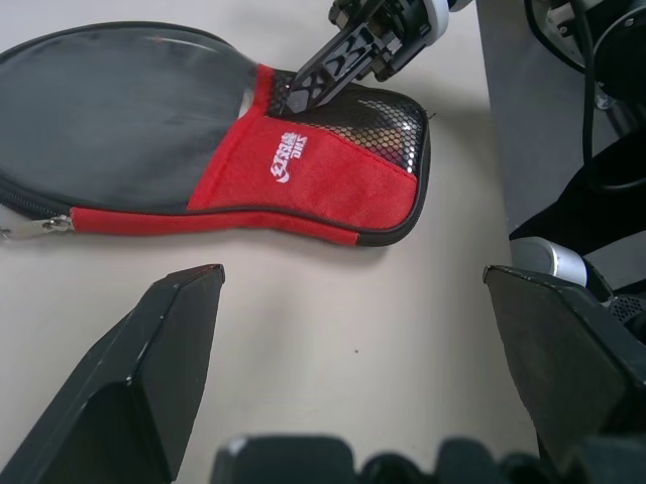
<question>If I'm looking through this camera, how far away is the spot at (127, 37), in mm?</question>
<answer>Looks like 244 mm.</answer>
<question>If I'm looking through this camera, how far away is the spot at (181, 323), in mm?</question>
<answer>Looks like 73 mm.</answer>
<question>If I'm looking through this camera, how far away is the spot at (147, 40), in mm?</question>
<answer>Looks like 247 mm.</answer>
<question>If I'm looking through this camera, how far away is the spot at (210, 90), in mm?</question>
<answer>Looks like 242 mm.</answer>
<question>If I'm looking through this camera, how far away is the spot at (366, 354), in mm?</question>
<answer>Looks like 188 mm.</answer>
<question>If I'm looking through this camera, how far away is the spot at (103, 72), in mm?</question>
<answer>Looks like 234 mm.</answer>
